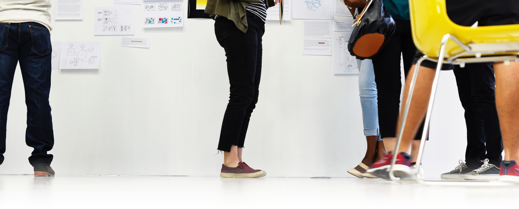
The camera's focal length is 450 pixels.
<question>depth of the hand-drawn sketch on paper near column 80, row 55
I need it in cm.</question>
<answer>309 centimeters</answer>
<question>Depth to the spot at pixel column 284, row 144, please. I need it in cm.</question>
<answer>301 centimeters</answer>
<question>So is the gray canvas sneaker near column 484, row 172 further from the camera than 100 centimeters, would you say? Answer yes or no.</question>
<answer>yes</answer>
<question>Give me the range from the camera to the spot at pixel column 172, row 158. I need it in cm.</question>
<answer>302 centimeters</answer>
